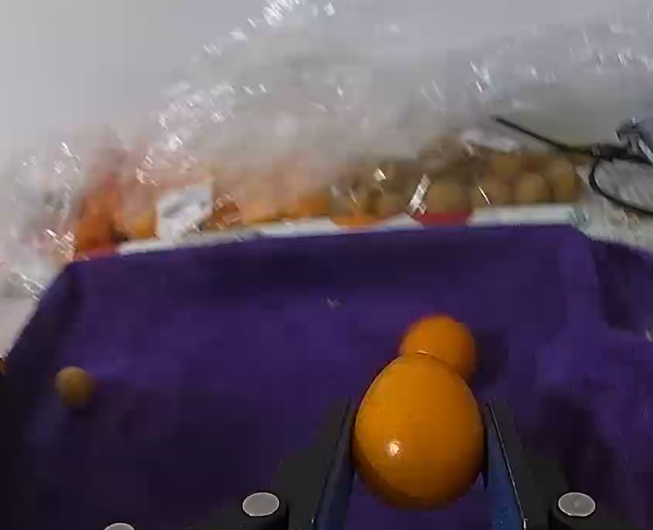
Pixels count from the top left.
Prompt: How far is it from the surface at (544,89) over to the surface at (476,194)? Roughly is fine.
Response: 0.08 metres.

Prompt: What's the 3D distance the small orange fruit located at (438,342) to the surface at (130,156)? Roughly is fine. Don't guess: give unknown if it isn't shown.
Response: 0.33 metres.

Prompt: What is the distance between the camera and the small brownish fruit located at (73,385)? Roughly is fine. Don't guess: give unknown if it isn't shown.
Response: 0.24 metres.

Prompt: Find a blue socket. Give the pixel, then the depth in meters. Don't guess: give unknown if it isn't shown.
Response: unknown

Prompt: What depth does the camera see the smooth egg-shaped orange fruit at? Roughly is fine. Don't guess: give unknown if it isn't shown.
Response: 0.10 metres.

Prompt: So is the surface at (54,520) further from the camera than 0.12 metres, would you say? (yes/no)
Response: Yes.

